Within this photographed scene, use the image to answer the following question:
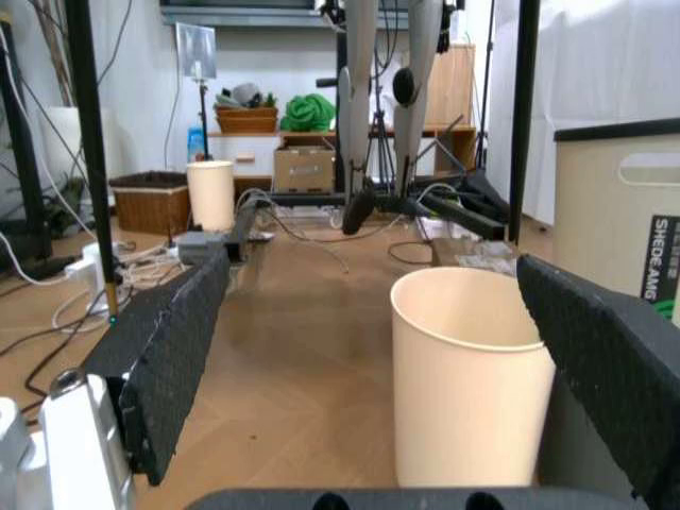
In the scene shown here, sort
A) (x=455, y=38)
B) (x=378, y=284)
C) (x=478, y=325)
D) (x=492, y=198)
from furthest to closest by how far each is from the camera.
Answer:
(x=455, y=38), (x=492, y=198), (x=378, y=284), (x=478, y=325)

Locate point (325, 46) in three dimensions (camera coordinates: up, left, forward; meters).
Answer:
(1.100, 0.082, 2.415)

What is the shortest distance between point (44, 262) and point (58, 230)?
1.490 feet

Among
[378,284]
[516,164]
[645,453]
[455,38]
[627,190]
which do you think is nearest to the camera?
[645,453]

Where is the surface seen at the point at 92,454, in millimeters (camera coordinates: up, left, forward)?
(-27, 44, 61)

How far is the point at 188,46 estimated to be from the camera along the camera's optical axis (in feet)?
6.069

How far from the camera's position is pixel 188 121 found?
242.9cm

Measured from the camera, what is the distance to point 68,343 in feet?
3.031

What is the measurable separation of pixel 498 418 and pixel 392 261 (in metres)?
1.087

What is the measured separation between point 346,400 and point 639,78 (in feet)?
4.436

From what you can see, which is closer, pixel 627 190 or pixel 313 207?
pixel 627 190

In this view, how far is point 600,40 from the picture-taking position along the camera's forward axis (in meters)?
1.354

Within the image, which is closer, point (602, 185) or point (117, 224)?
point (602, 185)

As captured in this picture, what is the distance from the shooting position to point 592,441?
0.424 metres

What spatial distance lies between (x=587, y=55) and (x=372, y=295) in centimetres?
119.3

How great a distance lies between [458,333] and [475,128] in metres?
2.081

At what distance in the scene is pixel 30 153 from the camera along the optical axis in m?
1.433

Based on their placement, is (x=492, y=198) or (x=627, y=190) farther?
(x=492, y=198)

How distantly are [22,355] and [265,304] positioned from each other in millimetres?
633

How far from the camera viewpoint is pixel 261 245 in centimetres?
166.8

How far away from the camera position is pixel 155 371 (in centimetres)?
7.6

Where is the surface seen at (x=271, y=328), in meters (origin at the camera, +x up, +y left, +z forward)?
(-0.160, 0.191, 1.001)

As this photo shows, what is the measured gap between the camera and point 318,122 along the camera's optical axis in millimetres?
2233
